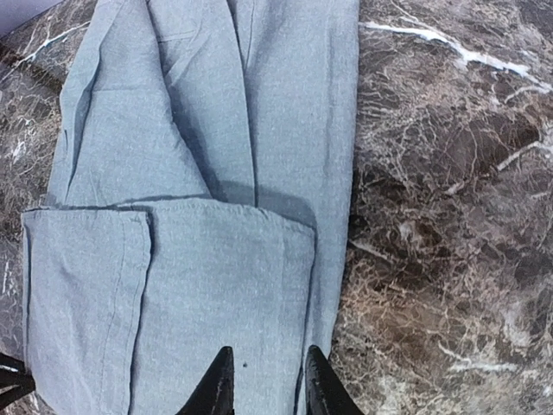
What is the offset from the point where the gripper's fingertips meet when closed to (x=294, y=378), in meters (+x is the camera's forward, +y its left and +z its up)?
(0.050, -0.014, -0.041)

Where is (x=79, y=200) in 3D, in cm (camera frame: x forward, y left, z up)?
(20.1, 14.9, 0.6)

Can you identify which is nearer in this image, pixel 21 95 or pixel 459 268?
pixel 459 268

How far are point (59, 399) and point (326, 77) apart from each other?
1.142ft

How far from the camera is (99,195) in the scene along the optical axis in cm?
19.5

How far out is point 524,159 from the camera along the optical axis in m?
0.13

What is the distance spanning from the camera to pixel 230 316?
15.8 centimetres

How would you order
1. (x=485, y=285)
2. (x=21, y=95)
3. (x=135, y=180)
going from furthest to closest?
(x=21, y=95), (x=135, y=180), (x=485, y=285)

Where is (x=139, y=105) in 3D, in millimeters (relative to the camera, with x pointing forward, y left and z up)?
(186, 91, 72)

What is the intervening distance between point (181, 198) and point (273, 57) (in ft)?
0.36

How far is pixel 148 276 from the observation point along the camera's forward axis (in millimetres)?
174

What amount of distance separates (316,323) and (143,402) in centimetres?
13.4

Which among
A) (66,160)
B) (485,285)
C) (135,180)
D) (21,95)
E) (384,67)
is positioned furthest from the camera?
(21,95)

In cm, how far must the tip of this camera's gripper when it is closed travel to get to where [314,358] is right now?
1.9

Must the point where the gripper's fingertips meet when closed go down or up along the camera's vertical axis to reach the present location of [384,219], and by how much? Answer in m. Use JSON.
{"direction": "up", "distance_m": 0.046}

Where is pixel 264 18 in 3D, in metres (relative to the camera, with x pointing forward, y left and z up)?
(0.181, 0.003, 0.134)

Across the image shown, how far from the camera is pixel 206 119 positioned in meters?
0.18

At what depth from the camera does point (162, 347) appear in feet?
0.54

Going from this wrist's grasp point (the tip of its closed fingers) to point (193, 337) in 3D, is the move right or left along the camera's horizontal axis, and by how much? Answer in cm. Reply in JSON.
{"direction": "left", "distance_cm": 4.5}

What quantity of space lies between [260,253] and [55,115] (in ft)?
0.84

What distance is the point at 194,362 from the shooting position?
0.16 meters

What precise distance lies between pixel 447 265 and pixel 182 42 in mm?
229

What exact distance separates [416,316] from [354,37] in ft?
0.57

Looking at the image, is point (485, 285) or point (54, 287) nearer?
point (485, 285)

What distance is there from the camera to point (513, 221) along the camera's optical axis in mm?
130

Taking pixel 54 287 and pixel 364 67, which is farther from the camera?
pixel 54 287

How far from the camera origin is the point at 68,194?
0.21 metres
